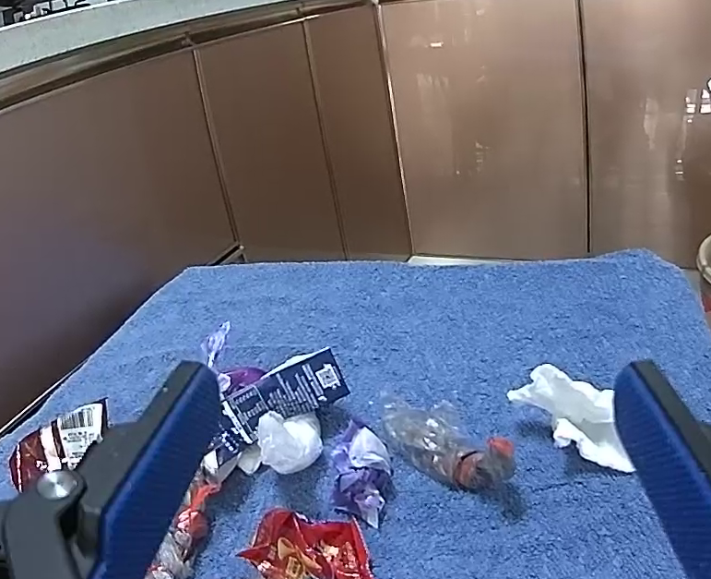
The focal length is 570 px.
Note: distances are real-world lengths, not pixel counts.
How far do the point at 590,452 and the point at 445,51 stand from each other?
1.020m

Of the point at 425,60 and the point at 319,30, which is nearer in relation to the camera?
the point at 319,30

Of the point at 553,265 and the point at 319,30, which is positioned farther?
the point at 319,30

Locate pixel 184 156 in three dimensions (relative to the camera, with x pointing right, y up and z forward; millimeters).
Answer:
(-234, 173, 730)

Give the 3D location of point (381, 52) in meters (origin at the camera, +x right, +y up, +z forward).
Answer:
(0.051, 0.528, 1.189)

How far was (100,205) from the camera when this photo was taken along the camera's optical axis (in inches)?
24.26

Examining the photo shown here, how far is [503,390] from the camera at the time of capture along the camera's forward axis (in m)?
0.420

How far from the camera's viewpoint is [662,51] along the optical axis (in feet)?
3.042

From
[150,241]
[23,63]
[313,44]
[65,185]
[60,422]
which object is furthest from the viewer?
[313,44]

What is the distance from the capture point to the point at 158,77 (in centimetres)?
66.1

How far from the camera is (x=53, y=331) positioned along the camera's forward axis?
22.53 inches

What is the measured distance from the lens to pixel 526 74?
1086 mm

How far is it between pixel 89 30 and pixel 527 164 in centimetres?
94.7

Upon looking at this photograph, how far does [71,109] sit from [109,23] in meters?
0.111

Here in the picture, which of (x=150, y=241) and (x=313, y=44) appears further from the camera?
(x=313, y=44)

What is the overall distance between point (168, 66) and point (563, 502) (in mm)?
664

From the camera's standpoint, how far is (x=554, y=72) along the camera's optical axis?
105.4 cm

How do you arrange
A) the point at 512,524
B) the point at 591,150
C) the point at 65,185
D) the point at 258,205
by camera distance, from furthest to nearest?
the point at 591,150 → the point at 258,205 → the point at 65,185 → the point at 512,524

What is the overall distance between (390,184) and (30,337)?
36.63 inches

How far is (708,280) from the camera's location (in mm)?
794

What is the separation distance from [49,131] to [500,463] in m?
0.540

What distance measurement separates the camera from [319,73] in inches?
39.11

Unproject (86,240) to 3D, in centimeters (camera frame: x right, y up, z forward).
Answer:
(-31.3, 4.7, 60.4)
